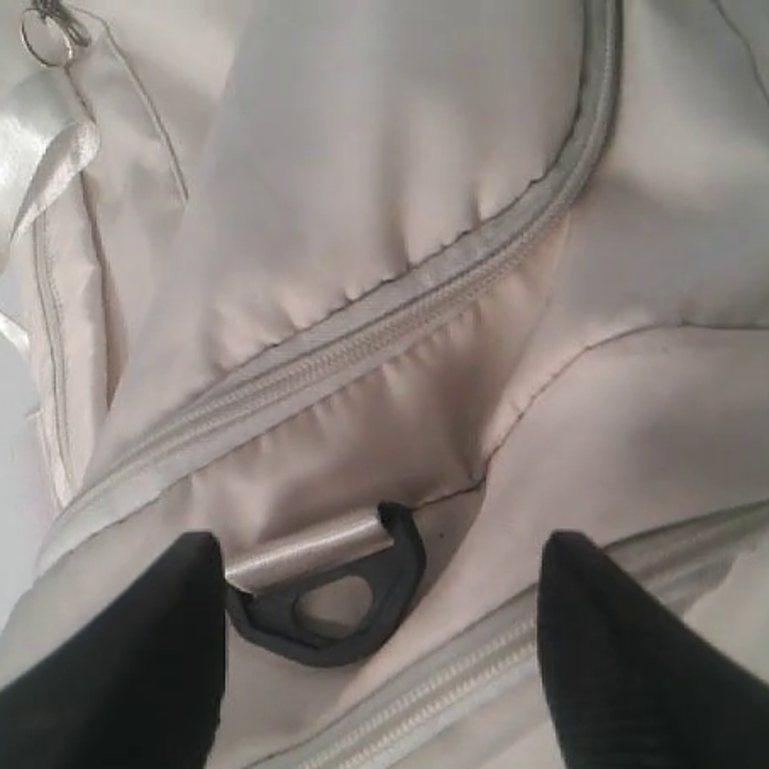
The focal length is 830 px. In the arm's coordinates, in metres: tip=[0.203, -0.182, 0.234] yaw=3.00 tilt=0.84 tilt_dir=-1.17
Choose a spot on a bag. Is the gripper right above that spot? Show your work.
Bag: pixel (392, 204)
Spot straight below the gripper: (505, 609)
Offset right in the image ≈ -0.018 m
Offset up in the image ≈ 0.087 m
Image right, in the arm's axes = (cos(yaw), sin(yaw)) = (cos(3.00), sin(3.00)) = (-0.990, 0.141)
Image up, in the arm's axes = (-sin(yaw), cos(yaw)) = (-0.141, -0.990)
Move = offset right * image right + offset up * image up = -0.018 * (-0.990, 0.141) + 0.087 * (-0.141, -0.990) = (0.006, -0.089) m
New position = tip + move = (0.203, -0.182) + (0.006, -0.089) = (0.209, -0.271) m
Distance to move = sqrt(0.006^2 + (-0.089)^2) = 0.089 m
Lined up (within 0.02 m)? 0.089 >= 0.02, so no
